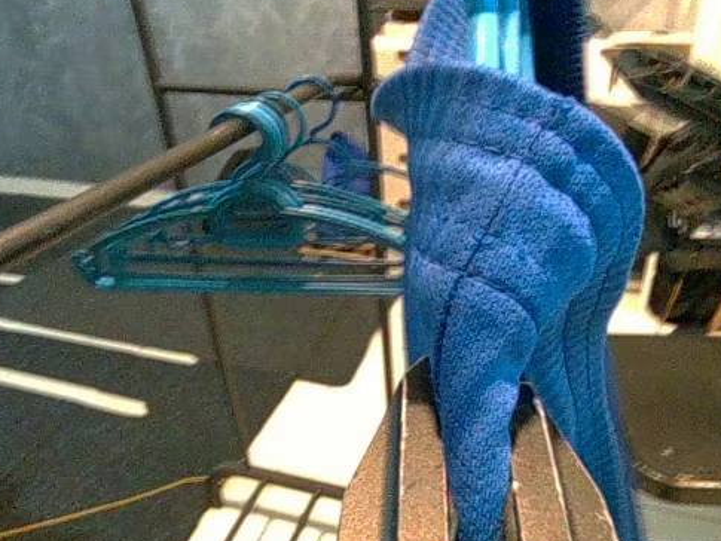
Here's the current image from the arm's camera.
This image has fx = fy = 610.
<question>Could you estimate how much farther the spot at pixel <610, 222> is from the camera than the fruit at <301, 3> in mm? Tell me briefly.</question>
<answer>No fruit in view, so I can't say.</answer>
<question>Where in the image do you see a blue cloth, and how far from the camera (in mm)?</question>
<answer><501, 314>, 79 millimeters</answer>
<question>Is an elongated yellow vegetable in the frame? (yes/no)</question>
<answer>no</answer>
